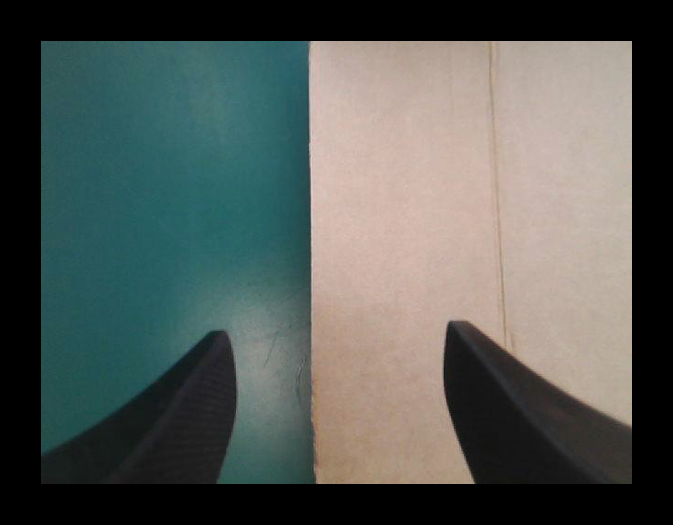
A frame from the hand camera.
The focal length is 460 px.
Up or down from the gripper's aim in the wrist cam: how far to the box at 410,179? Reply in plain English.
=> 1.1 cm up in the wrist view.
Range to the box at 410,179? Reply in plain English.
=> Roughly 26.3 cm from the viewpoint.
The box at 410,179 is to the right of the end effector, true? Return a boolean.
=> true
